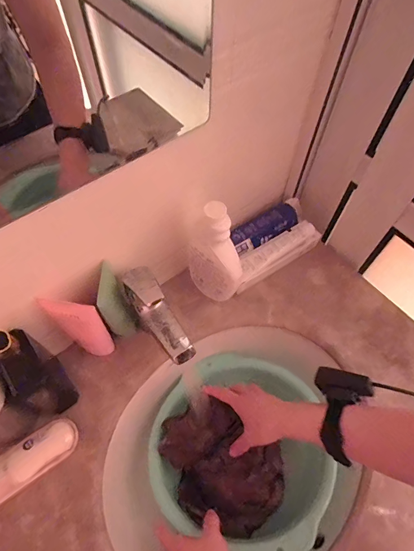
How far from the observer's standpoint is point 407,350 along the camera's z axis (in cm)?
57.8

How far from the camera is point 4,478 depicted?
455mm

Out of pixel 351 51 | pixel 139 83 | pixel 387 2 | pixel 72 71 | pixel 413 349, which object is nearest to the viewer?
pixel 387 2

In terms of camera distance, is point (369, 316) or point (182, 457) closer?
point (182, 457)

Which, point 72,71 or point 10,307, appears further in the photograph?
point 72,71

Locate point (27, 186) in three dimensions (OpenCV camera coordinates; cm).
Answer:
(-39.8, -19.9, 76.5)

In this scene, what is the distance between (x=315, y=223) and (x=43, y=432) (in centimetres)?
61.1

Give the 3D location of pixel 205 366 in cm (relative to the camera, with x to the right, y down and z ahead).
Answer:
(-0.4, 17.0, 64.1)

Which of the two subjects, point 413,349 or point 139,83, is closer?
point 413,349

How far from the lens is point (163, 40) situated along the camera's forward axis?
0.808 metres

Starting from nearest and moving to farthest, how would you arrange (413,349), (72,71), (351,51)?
(351,51) → (413,349) → (72,71)

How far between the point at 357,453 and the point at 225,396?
0.213 metres

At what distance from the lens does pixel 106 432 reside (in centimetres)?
51.2

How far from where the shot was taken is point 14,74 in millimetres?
785

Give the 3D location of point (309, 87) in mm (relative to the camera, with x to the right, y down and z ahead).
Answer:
(155, -286, 523)

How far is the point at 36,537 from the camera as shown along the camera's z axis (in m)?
0.442

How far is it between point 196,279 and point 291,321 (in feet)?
0.598

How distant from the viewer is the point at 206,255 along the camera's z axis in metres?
0.520

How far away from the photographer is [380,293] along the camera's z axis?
0.642 meters

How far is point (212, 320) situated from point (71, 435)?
274mm

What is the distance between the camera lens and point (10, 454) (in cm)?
46.8

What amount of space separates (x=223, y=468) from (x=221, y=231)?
35.3 cm

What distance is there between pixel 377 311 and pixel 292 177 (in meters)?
0.296
